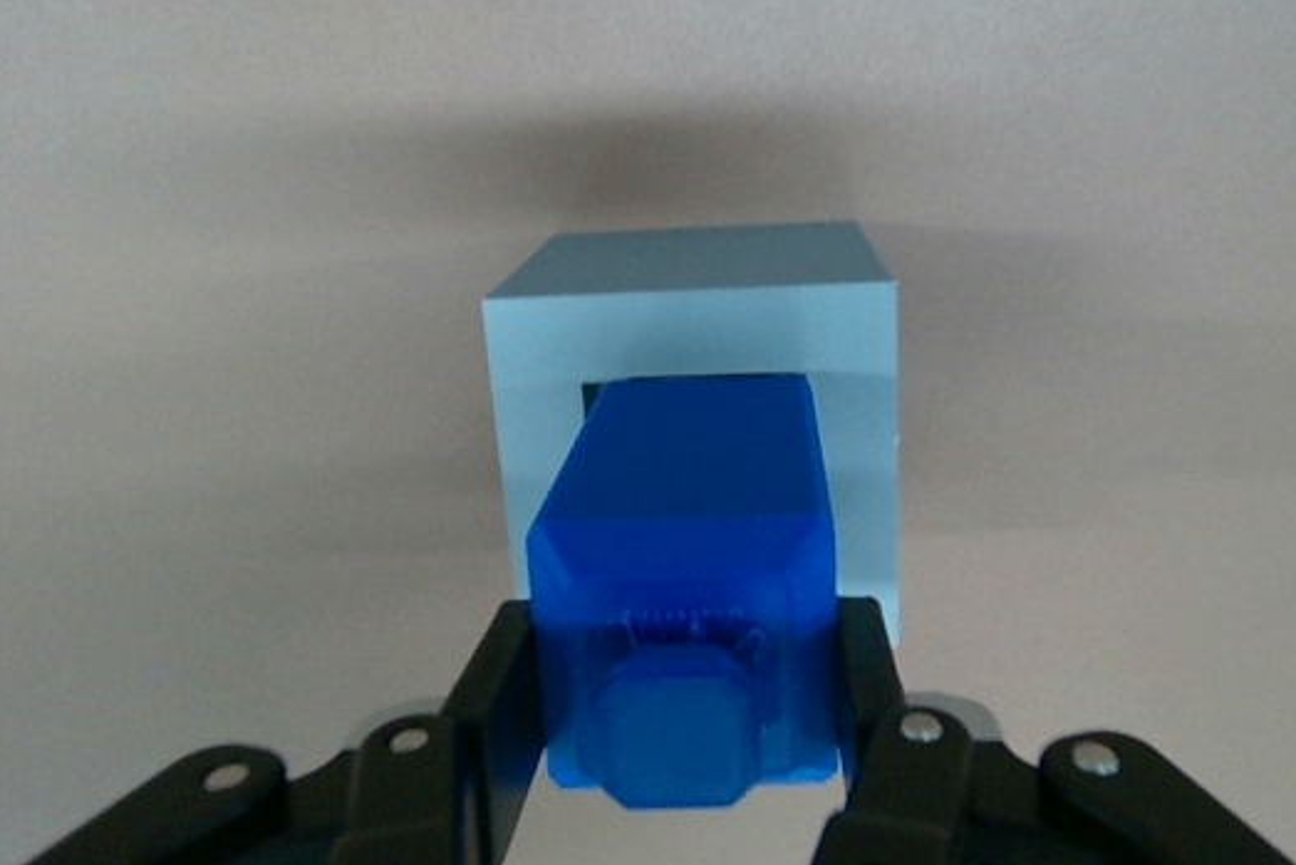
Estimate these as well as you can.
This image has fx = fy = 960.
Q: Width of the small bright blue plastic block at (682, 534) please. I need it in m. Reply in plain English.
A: The small bright blue plastic block at (682, 534): about 0.044 m.
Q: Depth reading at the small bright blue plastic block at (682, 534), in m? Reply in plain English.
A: 0.140 m from the camera.
